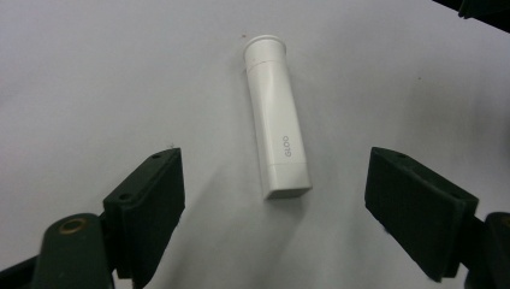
Input: the white tube at pixel (277, 118), width
Measure in mm. Return JSON.
Output: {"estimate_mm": 22}
Input: Along the viewing direction, how far away is the white tube at pixel (277, 118)? Measure in mm. Return JSON.
Output: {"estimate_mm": 129}
